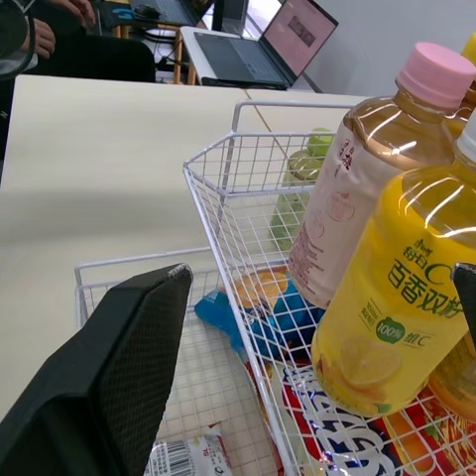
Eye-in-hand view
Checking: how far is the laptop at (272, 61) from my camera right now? About 129.2 cm from the camera.
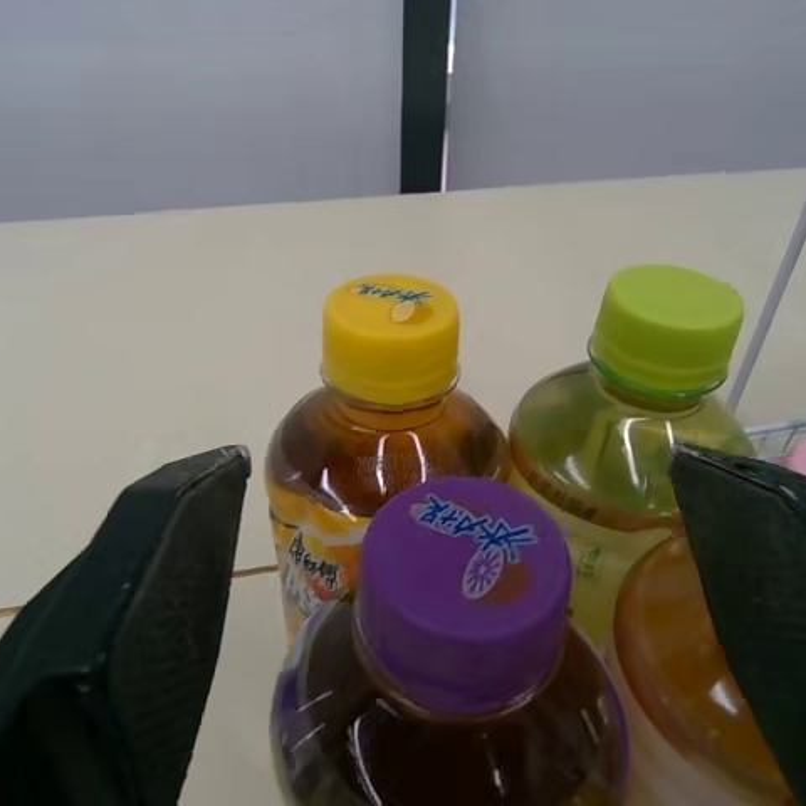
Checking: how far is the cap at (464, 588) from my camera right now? About 7.9 cm from the camera.
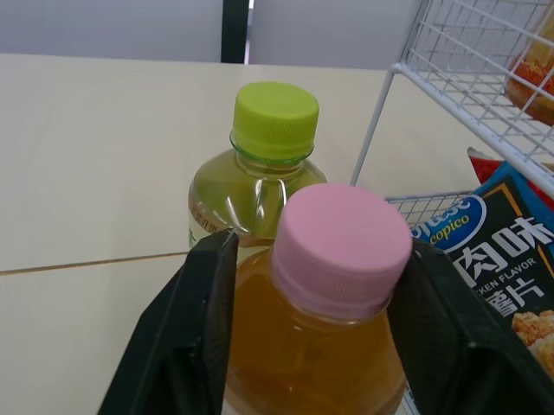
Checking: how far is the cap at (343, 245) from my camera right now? About 7.2 cm from the camera.
